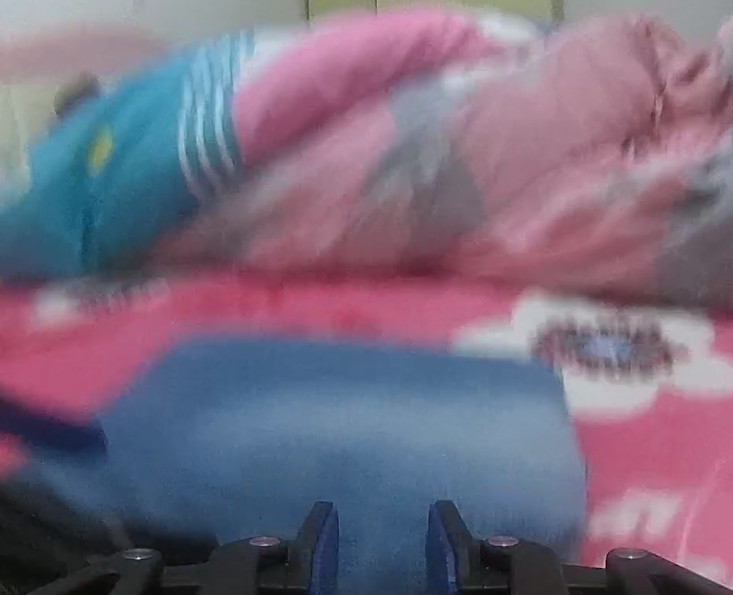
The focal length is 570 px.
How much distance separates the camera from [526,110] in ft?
1.96

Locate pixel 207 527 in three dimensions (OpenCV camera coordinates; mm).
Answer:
(-53, 74, 177)

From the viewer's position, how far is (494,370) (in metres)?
0.30

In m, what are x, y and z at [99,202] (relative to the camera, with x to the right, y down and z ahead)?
(-0.352, -0.135, 0.716)

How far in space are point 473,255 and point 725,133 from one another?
0.35 m

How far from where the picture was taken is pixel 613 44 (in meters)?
0.62

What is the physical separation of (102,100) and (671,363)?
0.78 metres

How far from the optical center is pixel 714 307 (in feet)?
1.60

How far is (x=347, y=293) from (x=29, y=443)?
0.43m

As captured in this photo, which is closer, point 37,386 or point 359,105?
point 37,386

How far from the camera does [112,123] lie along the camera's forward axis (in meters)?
0.73

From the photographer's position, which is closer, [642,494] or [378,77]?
[642,494]

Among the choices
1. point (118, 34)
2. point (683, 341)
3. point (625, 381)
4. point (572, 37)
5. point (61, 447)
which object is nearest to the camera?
point (61, 447)

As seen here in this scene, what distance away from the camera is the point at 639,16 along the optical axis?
0.63m

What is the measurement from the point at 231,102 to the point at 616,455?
59.5 centimetres

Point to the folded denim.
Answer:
(343, 419)

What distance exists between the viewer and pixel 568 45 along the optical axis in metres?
0.62

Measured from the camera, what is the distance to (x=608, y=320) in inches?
19.46
